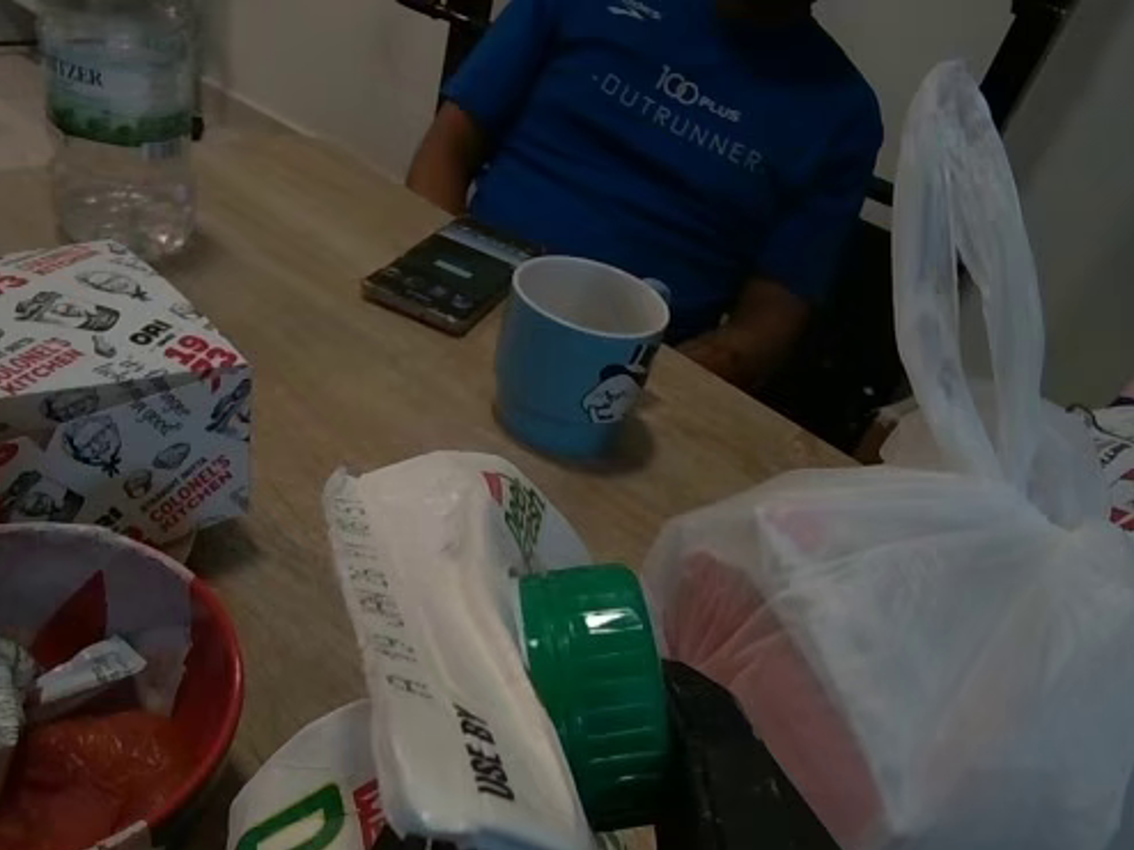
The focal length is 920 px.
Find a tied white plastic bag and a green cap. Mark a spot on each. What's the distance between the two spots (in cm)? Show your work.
Tied white plastic bag: at (956, 667), depth ~ 28.4 cm
Green cap: at (593, 692), depth ~ 8.5 cm
Gap across the image ~ 13.3 cm
Depth gap = 28.4 - 8.5 = 19.9 cm
Distance = sqrt(gap across the image**2 + depth gap**2) = sqrt(13.3**2 + 19.9**2) = 23.9 cm
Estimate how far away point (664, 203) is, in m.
1.004
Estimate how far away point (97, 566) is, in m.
0.304
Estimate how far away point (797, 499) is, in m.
0.327
